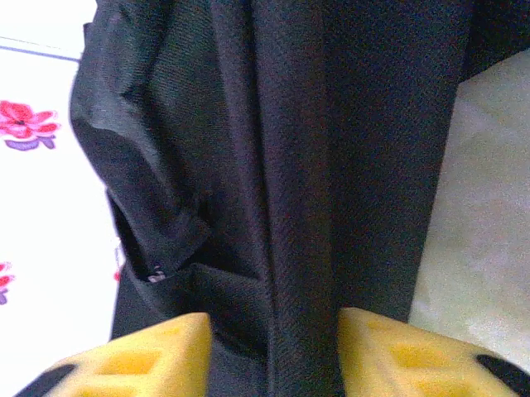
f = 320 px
Distance from the claw tips to the black fabric located at [302, 171] is estimated at 4.6 cm.
